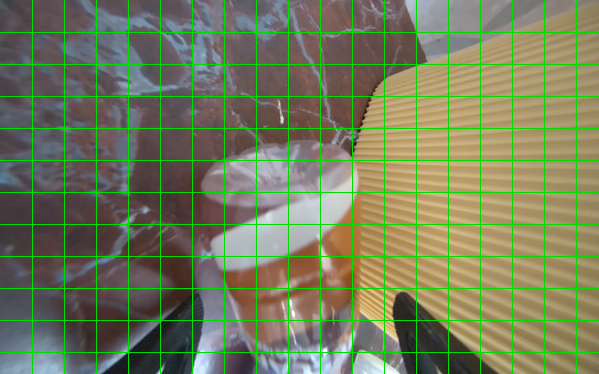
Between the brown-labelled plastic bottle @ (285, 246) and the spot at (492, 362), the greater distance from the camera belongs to the spot at (492, 362).
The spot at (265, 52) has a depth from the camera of 11.0 cm.
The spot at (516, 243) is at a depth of 8.5 cm.
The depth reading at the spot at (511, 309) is 8.2 cm.
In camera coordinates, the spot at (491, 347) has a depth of 8.7 cm.
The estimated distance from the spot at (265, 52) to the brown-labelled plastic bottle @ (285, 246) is 9.7 cm.
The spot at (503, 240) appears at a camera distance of 8.8 cm.
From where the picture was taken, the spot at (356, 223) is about 6.9 cm away.
